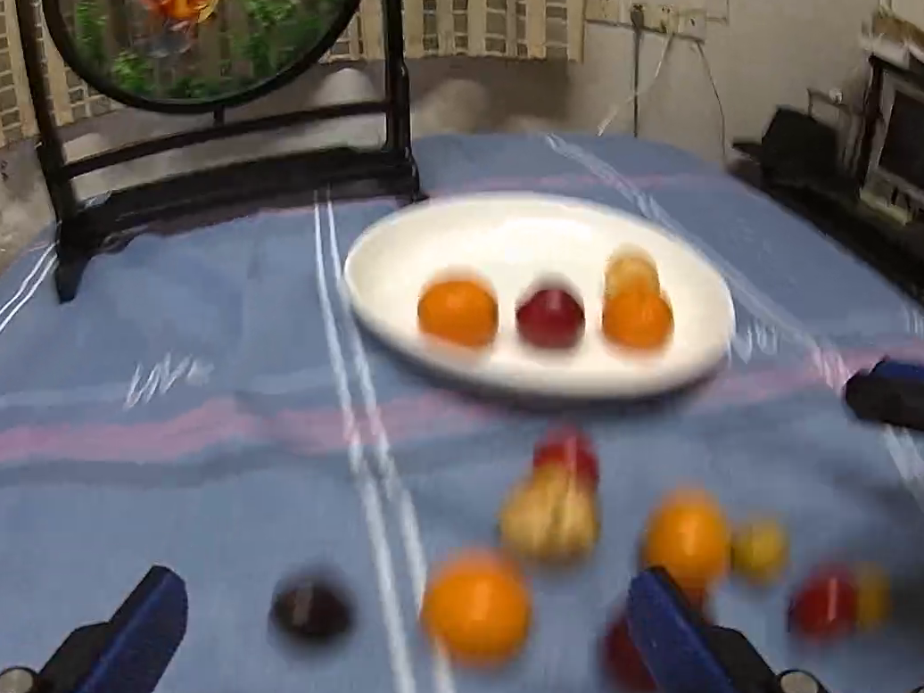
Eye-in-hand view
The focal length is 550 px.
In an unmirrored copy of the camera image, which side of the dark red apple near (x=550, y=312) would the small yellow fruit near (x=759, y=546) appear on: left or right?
right
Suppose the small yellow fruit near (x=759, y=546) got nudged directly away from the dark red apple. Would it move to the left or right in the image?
right
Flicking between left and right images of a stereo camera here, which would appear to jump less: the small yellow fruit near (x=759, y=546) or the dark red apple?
the dark red apple
